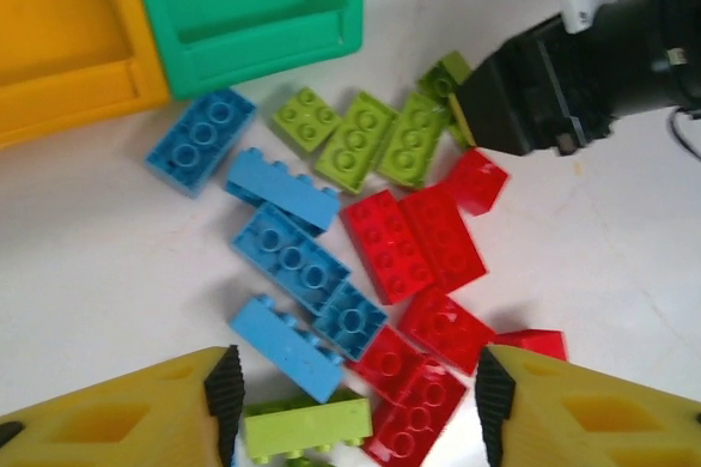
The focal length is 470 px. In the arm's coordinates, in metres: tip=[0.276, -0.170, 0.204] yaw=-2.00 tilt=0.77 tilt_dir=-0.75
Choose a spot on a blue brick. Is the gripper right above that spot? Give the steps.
Blue brick: at (194, 147)
Where the gripper would land: (267, 345)
Error right in the image ≈ -0.044 m
Error up in the image ≈ 0.105 m
Image right, in the arm's axes = (cos(yaw), sin(yaw)) = (cos(-2.00), sin(-2.00)) = (-0.416, -0.909)
Image up, in the arm's axes = (-sin(yaw), cos(yaw)) = (0.909, -0.416)
Move = error right × image right + error up × image up = -0.044 × (-0.416, -0.909) + 0.105 × (0.909, -0.416) = (0.114, -0.004) m
Goal = tip + move = (0.276, -0.170) + (0.114, -0.004) = (0.390, -0.174) m
Length of the move = √(0.114² + (-0.004)²) = 0.114 m
Lined up (within 0.02 m)? 0.114 ≥ 0.02, so no
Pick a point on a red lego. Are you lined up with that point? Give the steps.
Red lego: at (395, 264)
Where the gripper would land: (267, 345)
Error right in the image ≈ 0.073 m
Error up in the image ≈ 0.044 m
Image right, in the arm's axes = (cos(yaw), sin(yaw)) = (cos(-2.00), sin(-2.00)) = (-0.416, -0.909)
Image up, in the arm's axes = (-sin(yaw), cos(yaw)) = (0.909, -0.416)
Move = error right × image right + error up × image up = 0.073 × (-0.416, -0.909) + 0.044 × (0.909, -0.416) = (0.010, -0.085) m
Goal = tip + move = (0.276, -0.170) + (0.010, -0.085) = (0.286, -0.255) m
Length of the move = √(0.010² + (-0.085)²) = 0.086 m
Lined up (within 0.02 m)? 0.086 ≥ 0.02, so no
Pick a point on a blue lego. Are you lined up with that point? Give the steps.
Blue lego: at (270, 242)
Where the gripper would land: (267, 345)
Error right in the image ≈ 0.001 m
Error up in the image ≈ 0.054 m
Image right, in the arm's axes = (cos(yaw), sin(yaw)) = (cos(-2.00), sin(-2.00)) = (-0.416, -0.909)
Image up, in the arm's axes = (-sin(yaw), cos(yaw)) = (0.909, -0.416)
Move = error right × image right + error up × image up = 0.001 × (-0.416, -0.909) + 0.054 × (0.909, -0.416) = (0.049, -0.023) m
Goal = tip + move = (0.276, -0.170) + (0.049, -0.023) = (0.325, -0.193) m
Length of the move = √(0.049² + (-0.023)²) = 0.054 m
Lined up (within 0.02 m)? 0.054 ≥ 0.02, so no
